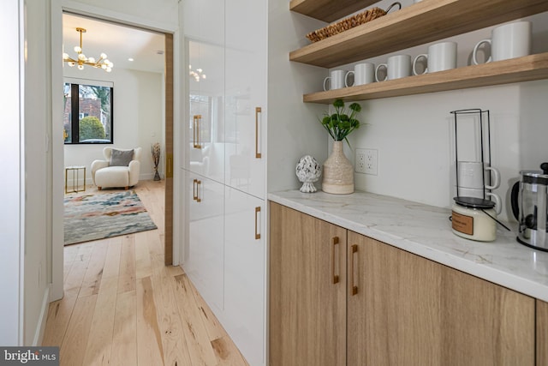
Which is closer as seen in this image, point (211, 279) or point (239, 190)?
point (239, 190)

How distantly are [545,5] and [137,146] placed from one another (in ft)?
27.2

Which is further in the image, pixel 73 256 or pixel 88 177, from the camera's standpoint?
pixel 88 177

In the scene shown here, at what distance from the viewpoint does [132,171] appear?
21.5ft

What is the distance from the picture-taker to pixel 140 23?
7.95ft

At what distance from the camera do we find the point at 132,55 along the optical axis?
615cm

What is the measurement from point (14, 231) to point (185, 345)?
1.08 meters

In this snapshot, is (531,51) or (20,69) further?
(20,69)

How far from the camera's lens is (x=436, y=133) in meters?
1.15

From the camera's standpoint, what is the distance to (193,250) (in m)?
2.42

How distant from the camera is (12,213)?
4.00 ft

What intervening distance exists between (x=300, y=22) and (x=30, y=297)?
1977 mm

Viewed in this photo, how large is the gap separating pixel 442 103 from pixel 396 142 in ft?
0.80

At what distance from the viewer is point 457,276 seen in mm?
668

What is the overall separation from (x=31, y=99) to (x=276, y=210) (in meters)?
1.36

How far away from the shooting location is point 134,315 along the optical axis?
1.96m

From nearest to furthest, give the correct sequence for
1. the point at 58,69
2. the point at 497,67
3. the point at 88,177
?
the point at 497,67 < the point at 58,69 < the point at 88,177

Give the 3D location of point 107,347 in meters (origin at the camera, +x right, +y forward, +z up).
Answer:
(-0.98, 1.65, -0.96)

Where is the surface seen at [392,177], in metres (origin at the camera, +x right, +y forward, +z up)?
(0.56, 1.32, 0.03)

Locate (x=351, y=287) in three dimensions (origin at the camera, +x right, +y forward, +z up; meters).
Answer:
(0.26, 0.95, -0.35)

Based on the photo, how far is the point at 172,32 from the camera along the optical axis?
2576mm

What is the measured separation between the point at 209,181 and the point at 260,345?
1.08 m

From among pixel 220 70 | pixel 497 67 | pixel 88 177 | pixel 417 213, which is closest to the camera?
pixel 497 67
